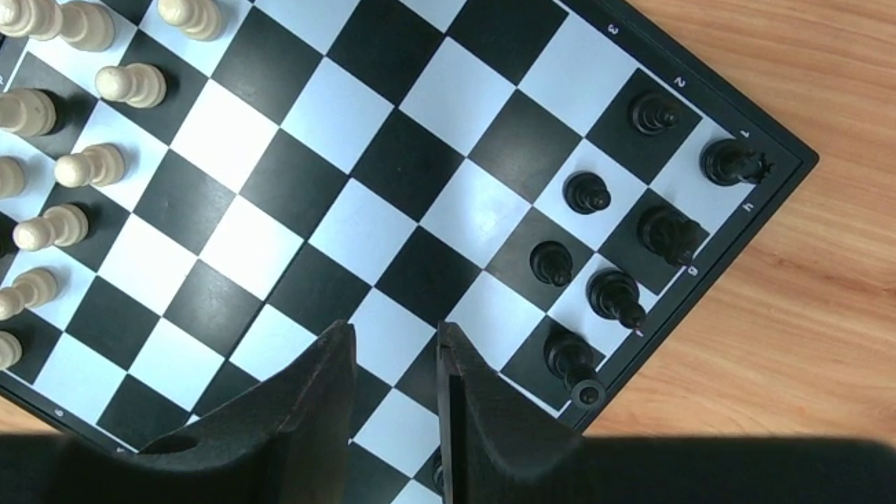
| gripper tip distance to the board at pixel column 421, row 75 | 0.112 m. |
